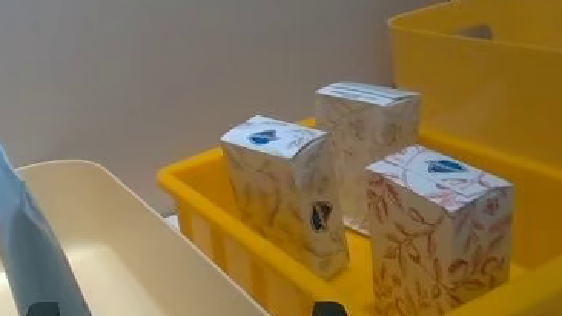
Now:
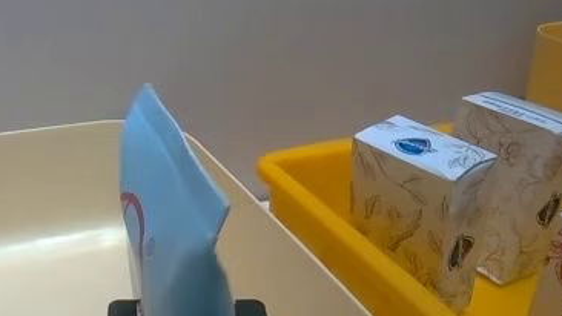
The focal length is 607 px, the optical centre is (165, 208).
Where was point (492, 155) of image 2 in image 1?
[322, 133]
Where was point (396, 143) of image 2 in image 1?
[250, 138]
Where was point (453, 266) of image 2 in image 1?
[319, 228]
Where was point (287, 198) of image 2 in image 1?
[180, 200]
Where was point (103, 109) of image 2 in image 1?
[26, 156]
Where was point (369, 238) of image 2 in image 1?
[253, 220]
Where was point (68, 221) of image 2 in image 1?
hidden
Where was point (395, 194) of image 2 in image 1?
[258, 179]
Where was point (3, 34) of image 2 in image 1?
out of view
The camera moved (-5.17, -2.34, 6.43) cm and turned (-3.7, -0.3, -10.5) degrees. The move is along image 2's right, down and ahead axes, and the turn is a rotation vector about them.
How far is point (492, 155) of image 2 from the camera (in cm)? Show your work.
Same point in image 1: (322, 133)
Lens distortion: small
Without the rotation = (322, 133) rotated by (3.7, 0.3, 10.5) degrees = (342, 124)
Shift in x = 342 − 492 = -150 px
Pixels from centre = 342 − 165 = 177 px
Depth = (focal length × move right − pixels from centre × move ahead) ÷ shift = (607 × (-5.17) − 177 × 6.43) ÷ (-150) = (-3138.19 − 1138.11) ÷ (-150) = -4276.3 ÷ (-150) = 28.5 cm
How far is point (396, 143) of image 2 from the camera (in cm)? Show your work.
Same point in image 1: (250, 138)
Lens distortion: small
Without the rotation = (250, 138) rotated by (3.7, 0.3, 10.5) degrees = (269, 115)
Shift in x = 269 − 396 = -127 px
Pixels from centre = 269 − 165 = 104 px
Depth = (focal length × move right − pixels from centre × move ahead) ÷ shift = (607 × (-5.17) − 104 × 6.43) ÷ (-127) = (-3138.19 − 668.72) ÷ (-127) = -3806.91 ÷ (-127) = 30.0 cm
